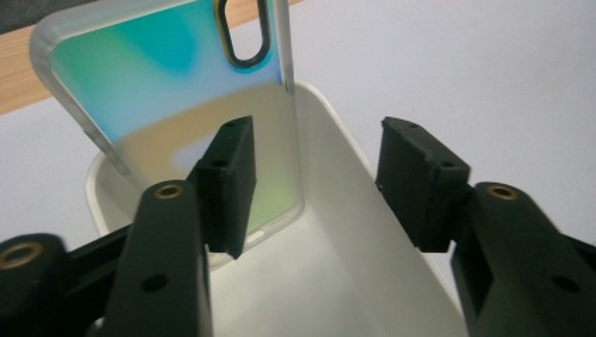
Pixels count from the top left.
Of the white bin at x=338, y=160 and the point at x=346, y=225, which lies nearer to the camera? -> the white bin at x=338, y=160
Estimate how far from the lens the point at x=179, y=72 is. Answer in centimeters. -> 10.1 cm
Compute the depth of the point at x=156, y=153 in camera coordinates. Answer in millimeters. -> 122 mm
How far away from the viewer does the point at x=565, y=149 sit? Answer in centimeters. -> 25.0 cm
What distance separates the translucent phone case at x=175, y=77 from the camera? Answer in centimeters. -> 10.2 cm
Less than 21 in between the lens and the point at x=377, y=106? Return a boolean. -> true
